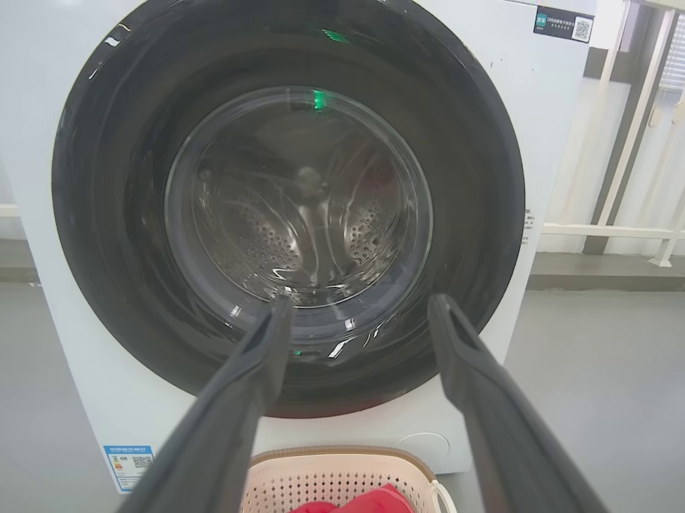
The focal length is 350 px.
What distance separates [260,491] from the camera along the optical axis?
0.49 metres

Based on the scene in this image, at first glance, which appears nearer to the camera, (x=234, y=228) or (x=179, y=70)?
(x=179, y=70)

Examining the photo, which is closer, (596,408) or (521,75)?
(521,75)

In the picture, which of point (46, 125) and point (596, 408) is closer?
point (46, 125)

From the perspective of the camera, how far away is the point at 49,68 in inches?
11.96

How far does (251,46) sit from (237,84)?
0.04 metres

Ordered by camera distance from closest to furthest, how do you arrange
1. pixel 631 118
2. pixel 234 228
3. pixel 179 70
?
1. pixel 179 70
2. pixel 234 228
3. pixel 631 118

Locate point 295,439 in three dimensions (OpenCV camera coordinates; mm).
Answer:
(-67, 266, 512)

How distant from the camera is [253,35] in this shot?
0.935 ft

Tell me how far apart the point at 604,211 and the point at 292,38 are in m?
1.56

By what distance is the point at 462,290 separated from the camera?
39.5 cm

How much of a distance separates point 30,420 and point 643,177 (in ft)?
6.77

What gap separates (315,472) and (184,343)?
26.7 cm

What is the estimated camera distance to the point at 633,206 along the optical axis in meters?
1.41

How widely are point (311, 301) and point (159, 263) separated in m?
0.18

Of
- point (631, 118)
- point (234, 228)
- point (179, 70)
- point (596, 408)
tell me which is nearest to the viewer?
point (179, 70)

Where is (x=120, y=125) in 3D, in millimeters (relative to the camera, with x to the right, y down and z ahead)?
(-193, -115, 305)

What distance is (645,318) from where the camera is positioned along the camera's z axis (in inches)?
44.33

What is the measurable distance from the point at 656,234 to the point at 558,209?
506 mm

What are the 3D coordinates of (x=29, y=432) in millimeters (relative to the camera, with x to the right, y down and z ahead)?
(-587, 331, 660)

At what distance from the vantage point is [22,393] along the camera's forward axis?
74.8 centimetres

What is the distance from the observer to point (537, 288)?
1.32 meters

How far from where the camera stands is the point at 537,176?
382 mm
